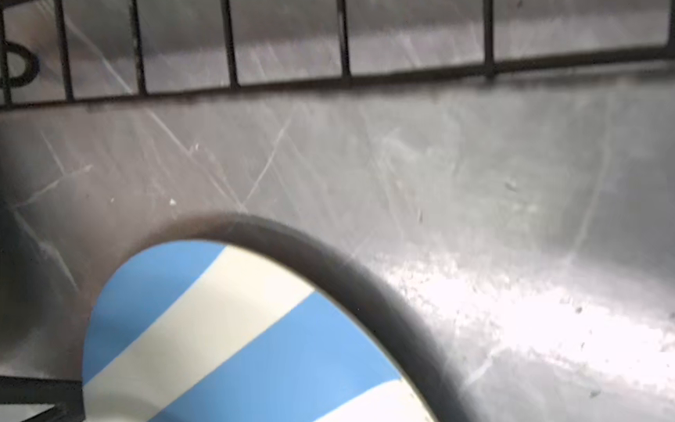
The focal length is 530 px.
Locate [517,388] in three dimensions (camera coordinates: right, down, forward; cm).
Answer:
(5.2, 4.9, 14.5)

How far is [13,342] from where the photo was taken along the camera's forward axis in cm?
33.0

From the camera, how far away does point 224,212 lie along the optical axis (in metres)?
0.204

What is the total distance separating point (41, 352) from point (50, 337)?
0.65 inches

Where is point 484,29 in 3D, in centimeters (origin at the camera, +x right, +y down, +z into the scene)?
(3.7, -4.2, 12.7)

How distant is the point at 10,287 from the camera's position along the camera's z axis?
0.316 m

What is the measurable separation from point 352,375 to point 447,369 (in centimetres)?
3.3

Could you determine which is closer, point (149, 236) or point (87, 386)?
point (149, 236)

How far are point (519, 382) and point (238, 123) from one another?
0.119m

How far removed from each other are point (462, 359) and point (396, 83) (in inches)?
3.09

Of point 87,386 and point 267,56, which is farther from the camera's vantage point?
point 87,386

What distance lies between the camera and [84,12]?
0.733ft

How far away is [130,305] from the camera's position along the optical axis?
23.8 cm

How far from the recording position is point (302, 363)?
190 mm

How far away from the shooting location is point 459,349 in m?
0.155

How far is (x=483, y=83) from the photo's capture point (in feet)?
0.430

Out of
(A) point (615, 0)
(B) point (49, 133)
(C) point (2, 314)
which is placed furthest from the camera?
(C) point (2, 314)

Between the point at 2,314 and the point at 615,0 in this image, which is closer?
the point at 615,0

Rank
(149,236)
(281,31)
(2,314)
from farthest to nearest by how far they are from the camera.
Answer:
(2,314), (149,236), (281,31)

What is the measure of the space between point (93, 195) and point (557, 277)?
196 millimetres

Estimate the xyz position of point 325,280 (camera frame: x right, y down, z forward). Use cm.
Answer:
(-0.2, 2.2, 18.2)

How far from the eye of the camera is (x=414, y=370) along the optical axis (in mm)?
167

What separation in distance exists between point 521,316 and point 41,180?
0.223 m
